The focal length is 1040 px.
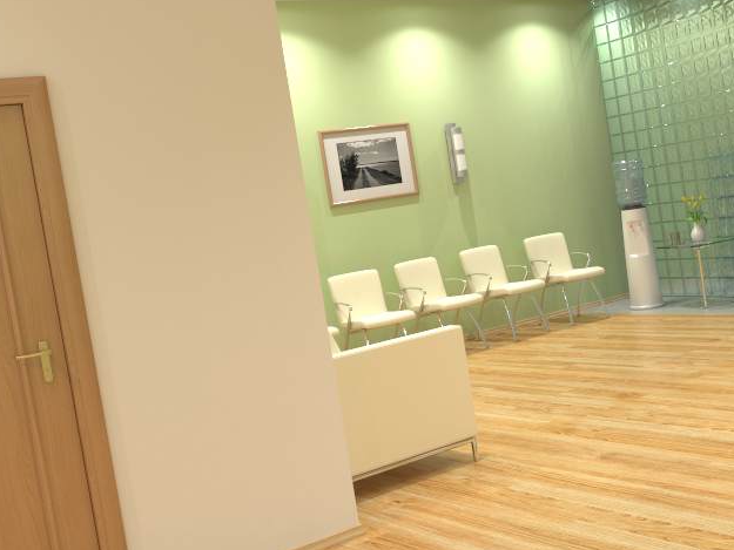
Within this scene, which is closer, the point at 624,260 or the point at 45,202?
the point at 45,202

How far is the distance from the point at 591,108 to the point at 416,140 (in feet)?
7.83

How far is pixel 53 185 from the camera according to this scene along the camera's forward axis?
13.1 ft

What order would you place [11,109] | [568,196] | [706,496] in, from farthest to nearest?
[568,196], [706,496], [11,109]

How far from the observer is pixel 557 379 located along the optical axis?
7474 mm

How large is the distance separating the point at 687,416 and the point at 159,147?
10.9 feet

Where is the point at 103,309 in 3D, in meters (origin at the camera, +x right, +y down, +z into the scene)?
(-1.01, 0.13, 4.11)

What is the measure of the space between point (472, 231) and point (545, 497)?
5689mm

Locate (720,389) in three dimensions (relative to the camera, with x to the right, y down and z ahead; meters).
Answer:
(2.17, 0.71, 6.29)

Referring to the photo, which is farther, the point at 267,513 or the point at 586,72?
the point at 586,72

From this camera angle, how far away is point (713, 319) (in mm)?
8968

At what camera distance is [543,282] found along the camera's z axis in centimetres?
979

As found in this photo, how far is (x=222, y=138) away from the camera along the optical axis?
4.40 m

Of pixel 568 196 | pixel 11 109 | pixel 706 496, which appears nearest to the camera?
pixel 11 109

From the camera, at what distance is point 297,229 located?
457 centimetres

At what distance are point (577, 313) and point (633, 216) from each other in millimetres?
1217

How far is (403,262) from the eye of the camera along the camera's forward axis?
32.2 feet

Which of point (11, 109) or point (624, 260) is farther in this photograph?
point (624, 260)

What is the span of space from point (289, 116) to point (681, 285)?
721 centimetres

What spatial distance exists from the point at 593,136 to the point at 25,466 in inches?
332

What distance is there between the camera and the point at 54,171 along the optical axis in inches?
158

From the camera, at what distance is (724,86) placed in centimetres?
965

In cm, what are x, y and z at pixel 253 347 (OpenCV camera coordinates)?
(-48, 31, 444)
